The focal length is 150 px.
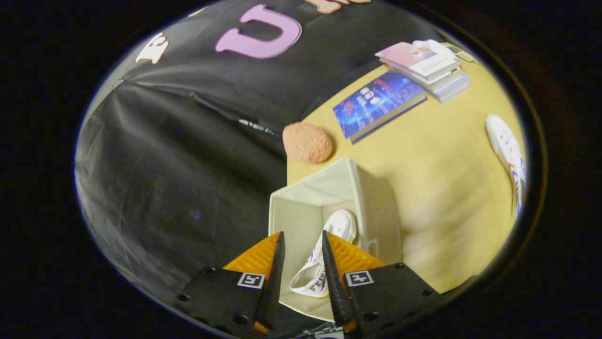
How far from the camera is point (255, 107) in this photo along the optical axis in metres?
0.64

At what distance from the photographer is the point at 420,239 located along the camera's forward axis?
211 millimetres

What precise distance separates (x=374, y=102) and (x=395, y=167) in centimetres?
20.9

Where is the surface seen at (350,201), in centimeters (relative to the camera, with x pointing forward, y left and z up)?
(32.9, -10.2, -6.7)

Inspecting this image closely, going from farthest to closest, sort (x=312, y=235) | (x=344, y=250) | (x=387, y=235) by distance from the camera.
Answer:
(x=312, y=235) > (x=387, y=235) > (x=344, y=250)

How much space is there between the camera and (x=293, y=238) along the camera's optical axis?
0.976ft

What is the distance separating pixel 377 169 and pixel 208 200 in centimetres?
54.9

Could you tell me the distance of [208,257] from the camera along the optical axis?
386 mm

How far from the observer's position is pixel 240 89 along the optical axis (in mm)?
544

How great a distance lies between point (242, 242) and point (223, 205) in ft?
0.56

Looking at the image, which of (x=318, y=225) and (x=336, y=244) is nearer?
(x=336, y=244)

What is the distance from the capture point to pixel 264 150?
704mm

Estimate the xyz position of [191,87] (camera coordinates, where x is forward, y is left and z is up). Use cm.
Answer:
(46.2, 54.6, 48.4)

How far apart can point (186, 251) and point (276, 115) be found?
77.4 centimetres

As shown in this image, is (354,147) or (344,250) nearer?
(344,250)

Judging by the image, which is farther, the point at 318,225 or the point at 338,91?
the point at 338,91

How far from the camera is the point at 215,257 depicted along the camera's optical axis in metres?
0.40

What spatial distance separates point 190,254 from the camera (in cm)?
35.1

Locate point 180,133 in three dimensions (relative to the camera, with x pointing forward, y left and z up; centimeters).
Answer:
(46.9, 52.5, 20.6)

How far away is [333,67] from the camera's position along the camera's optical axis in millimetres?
480

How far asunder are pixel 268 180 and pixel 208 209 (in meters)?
0.29

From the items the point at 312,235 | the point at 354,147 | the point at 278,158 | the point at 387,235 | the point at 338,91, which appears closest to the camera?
the point at 387,235

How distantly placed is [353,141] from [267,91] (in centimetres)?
46.9
